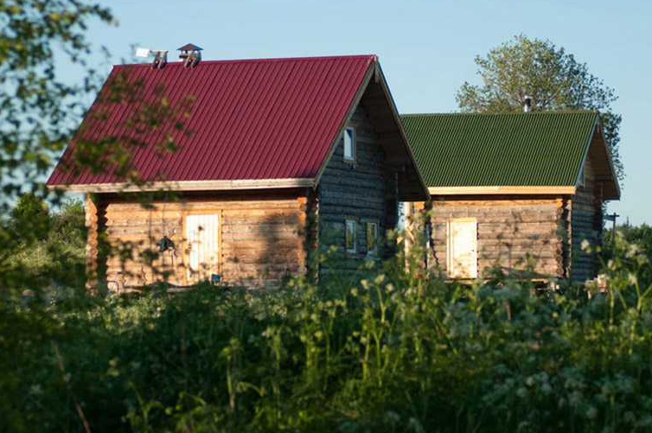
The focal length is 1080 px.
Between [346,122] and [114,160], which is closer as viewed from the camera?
[114,160]

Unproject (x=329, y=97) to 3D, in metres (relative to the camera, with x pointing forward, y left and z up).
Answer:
(26.12, -0.07, 2.89)

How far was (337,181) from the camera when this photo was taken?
27240 millimetres

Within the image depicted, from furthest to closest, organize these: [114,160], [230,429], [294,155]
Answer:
[294,155]
[230,429]
[114,160]

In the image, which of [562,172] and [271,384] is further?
[562,172]

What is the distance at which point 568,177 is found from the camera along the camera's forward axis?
33.2 m

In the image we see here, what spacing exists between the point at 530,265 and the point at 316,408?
2.17 m

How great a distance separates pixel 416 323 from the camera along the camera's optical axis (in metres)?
9.20

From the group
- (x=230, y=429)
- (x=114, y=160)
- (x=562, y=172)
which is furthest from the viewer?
(x=562, y=172)

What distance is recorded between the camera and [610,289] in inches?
388

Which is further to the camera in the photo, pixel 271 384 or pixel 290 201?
pixel 290 201

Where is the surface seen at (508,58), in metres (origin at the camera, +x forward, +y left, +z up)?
(59.68, -10.10, 8.74)

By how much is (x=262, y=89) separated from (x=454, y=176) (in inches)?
359

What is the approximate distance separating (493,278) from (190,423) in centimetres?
334

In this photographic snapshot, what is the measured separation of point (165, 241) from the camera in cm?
2588

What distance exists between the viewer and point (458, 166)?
114 feet

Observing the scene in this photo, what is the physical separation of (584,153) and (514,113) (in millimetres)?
3944

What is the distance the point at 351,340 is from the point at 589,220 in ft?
99.2

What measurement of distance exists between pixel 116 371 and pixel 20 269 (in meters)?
1.65

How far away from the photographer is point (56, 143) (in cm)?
695

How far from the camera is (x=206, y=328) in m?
10.1

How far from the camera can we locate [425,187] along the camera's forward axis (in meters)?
30.4

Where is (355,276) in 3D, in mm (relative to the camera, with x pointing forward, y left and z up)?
(10084, -280, -568)
